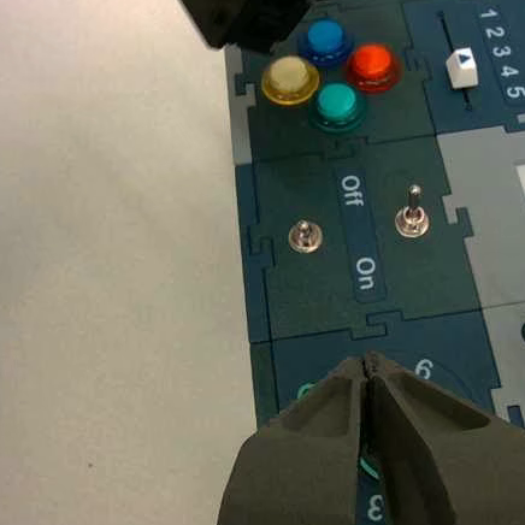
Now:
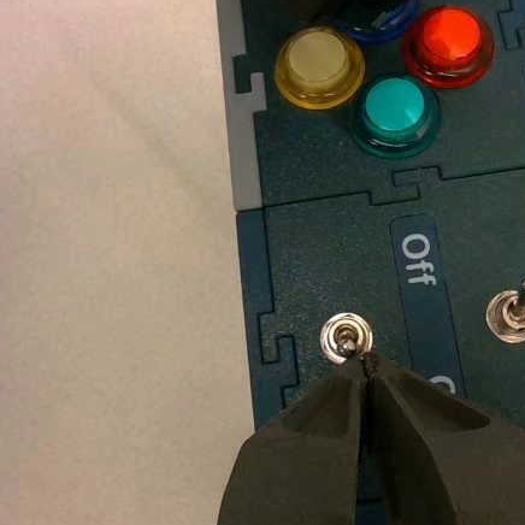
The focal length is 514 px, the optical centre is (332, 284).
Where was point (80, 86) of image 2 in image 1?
[114, 111]
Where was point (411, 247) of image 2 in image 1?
[347, 183]
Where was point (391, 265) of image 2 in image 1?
[335, 194]
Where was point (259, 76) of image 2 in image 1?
[251, 85]
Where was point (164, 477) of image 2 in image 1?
[171, 385]
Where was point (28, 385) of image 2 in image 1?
[65, 322]
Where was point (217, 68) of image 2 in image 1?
[217, 99]
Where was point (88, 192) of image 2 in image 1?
[118, 184]
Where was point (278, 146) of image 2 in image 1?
[263, 126]
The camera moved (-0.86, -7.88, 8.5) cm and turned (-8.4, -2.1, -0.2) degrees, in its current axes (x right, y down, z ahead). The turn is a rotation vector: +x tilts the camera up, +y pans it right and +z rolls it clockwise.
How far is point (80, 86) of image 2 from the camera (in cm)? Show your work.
In image 1: (114, 111)
Lens distortion: small
Corrected for the turn = (114, 111) rotated by (8.4, 2.1, 0.2) degrees = (124, 25)
Shift in y = 25 - 86 = -61 px
Pixels from centre = 25 - 284 = -259 px
Depth = (focal length * move down - pixels from centre * move ahead) / shift = (514 * (-7.88) - (-259) * 8.5) / (-61) = (-4050.32 - (-2201.5)) / (-61) = -1848.82 / (-61) = 30.3 cm
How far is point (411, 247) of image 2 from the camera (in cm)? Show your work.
In image 1: (347, 183)
Lens distortion: small
Corrected for the turn = (347, 183) rotated by (8.4, 2.1, 0.2) degrees = (367, 102)
Shift in y = 102 - 247 = -145 px
Pixels from centre = 102 - 284 = -182 px
Depth = (focal length * move down - pixels from centre * move ahead) / shift = (514 * (-7.88) - (-182) * 8.5) / (-145) = (-4050.32 - (-1547)) / (-145) = -2503.32 / (-145) = 17.3 cm
